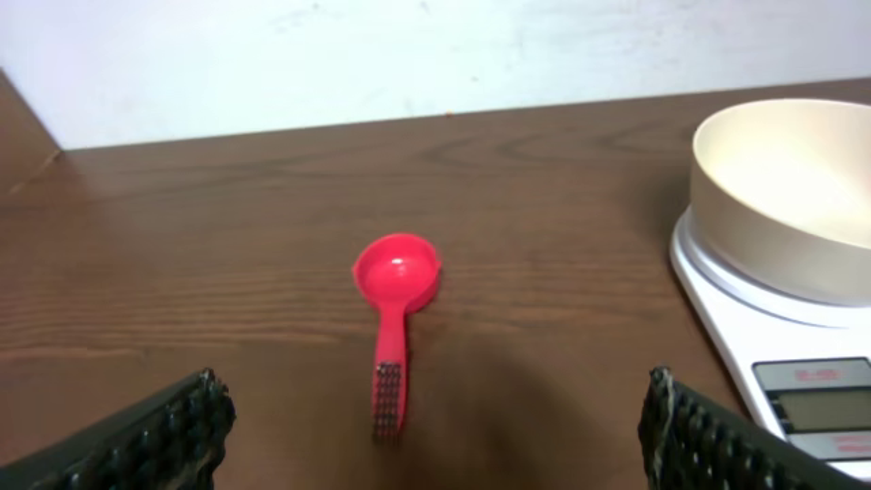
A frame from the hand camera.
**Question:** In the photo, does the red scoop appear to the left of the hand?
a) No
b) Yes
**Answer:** b)

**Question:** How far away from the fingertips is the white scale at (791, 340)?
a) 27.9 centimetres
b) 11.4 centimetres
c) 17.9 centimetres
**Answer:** a)

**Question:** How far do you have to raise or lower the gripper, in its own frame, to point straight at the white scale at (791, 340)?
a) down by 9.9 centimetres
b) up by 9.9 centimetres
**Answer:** a)

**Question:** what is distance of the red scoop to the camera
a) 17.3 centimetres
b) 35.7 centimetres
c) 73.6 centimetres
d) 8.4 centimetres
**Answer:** b)

